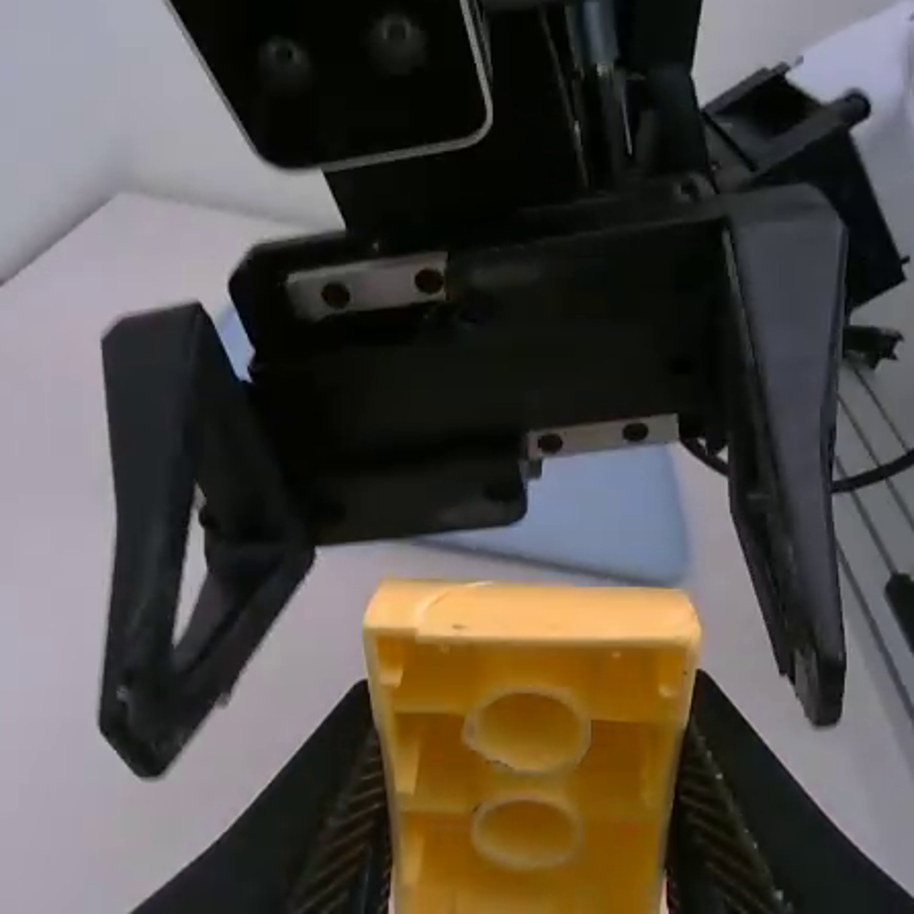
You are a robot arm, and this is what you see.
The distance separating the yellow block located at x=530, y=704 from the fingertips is 2.0 cm.
